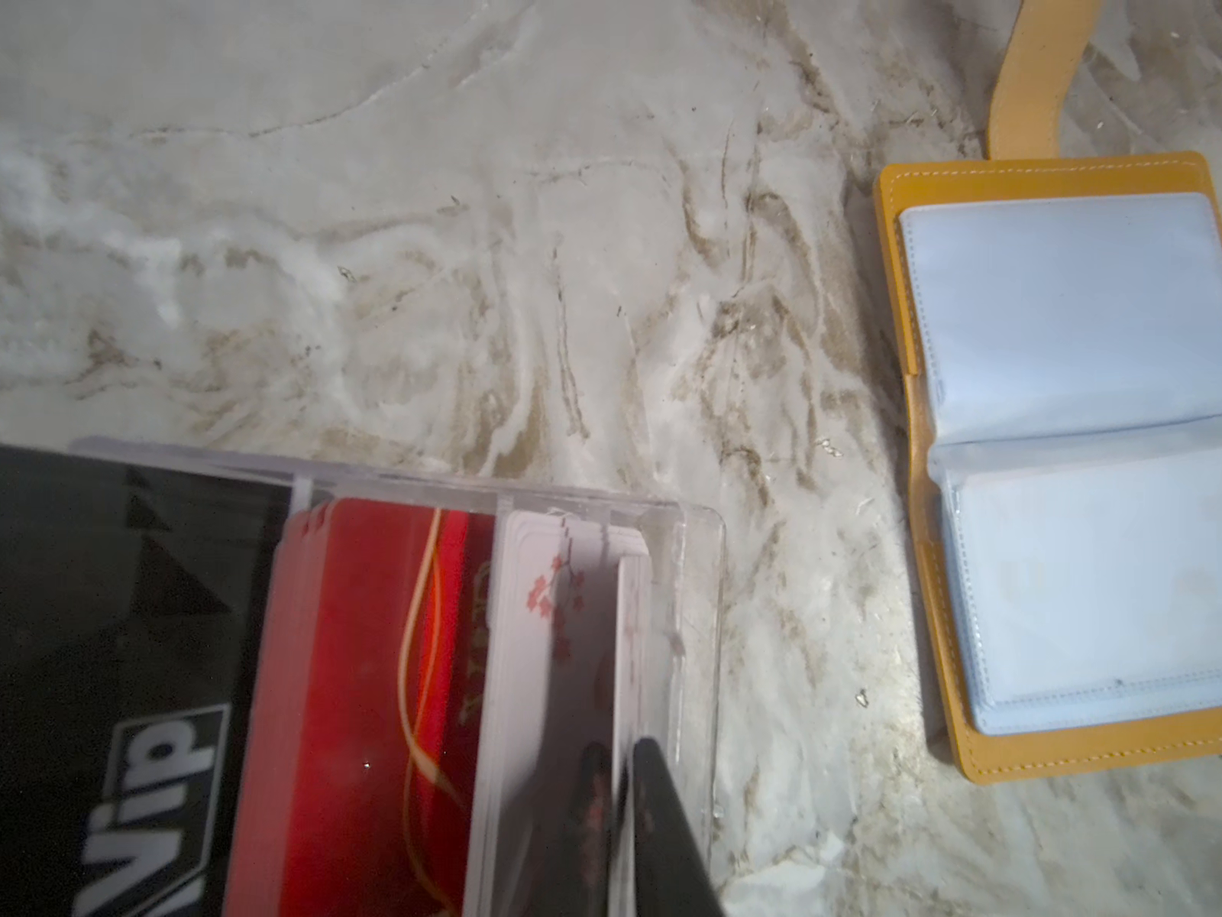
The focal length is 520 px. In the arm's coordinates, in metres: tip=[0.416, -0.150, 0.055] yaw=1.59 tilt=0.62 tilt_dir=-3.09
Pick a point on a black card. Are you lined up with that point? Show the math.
Black card: at (56, 675)
Spot straight below the gripper: (618, 715)
Gap right in the picture ≈ -0.079 m
Gap up in the picture ≈ 0.023 m
Picture right, in the arm's axes = (cos(yaw), sin(yaw)) = (cos(1.59), sin(1.59)) = (-0.019, 1.000)
Picture up, in the arm's axes = (-sin(yaw), cos(yaw)) = (-1.000, -0.019)
Move = gap right × picture right + gap up × picture up = -0.079 × (-0.019, 1.000) + 0.023 × (-1.000, -0.019) = (-0.021, -0.079) m
Target = tip + move = (0.416, -0.150) + (-0.021, -0.079) = (0.395, -0.229) m
Length of the move = √((-0.021)² + (-0.079)²) = 0.082 m
Lined up (within 0.02 m)? 0.082 ≥ 0.02, so no
